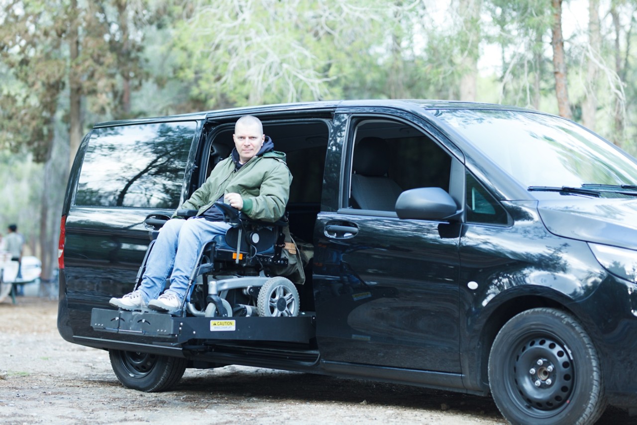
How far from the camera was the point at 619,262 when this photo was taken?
4.72m

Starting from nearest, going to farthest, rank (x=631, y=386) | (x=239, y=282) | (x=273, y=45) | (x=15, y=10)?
(x=631, y=386) → (x=239, y=282) → (x=273, y=45) → (x=15, y=10)

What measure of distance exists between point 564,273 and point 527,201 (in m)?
0.53

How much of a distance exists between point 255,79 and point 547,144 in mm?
10867

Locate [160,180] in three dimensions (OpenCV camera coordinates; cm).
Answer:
(-128, -26, 737)

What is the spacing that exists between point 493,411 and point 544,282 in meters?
1.42

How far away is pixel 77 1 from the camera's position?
71.2 feet

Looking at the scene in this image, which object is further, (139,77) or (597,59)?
(139,77)

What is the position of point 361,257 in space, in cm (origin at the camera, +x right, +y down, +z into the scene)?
(28, 29, 588)

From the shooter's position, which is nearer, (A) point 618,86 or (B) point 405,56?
(A) point 618,86

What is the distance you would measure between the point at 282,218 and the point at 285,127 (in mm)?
866

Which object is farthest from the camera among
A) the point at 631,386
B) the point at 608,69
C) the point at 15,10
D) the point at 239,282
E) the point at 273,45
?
the point at 15,10

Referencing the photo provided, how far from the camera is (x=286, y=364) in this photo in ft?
21.1

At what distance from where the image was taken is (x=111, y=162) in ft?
25.5

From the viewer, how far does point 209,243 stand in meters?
6.31

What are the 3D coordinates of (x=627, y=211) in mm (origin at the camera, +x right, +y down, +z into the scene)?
(1721, -4, 5086)

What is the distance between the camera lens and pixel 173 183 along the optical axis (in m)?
7.28

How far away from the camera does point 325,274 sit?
6090 mm

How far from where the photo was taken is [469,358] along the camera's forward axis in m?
5.36

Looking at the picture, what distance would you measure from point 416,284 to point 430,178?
7.60ft

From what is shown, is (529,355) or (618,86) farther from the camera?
(618,86)

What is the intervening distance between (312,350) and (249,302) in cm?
57

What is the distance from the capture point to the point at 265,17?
1717 cm
